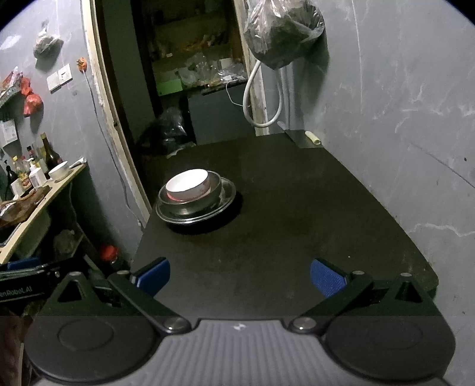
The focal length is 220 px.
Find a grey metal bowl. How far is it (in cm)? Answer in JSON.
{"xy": [182, 208], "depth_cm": 39.1}
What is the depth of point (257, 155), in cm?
64.0
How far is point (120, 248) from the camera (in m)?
1.345
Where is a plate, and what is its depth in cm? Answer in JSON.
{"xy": [228, 191], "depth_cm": 43.7}
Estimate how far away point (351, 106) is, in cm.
41.8
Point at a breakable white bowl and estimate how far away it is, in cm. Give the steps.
Location: (188, 185)
Edges: (166, 190), (209, 180)
Span in pixels = sqrt((209 - 166)^2 + (190 - 180)^2) = 44 px
Real span: about 8.3 cm
Distance = focal length * real span / span in pixels = 220 * 8.3 / 44 = 41.5 cm
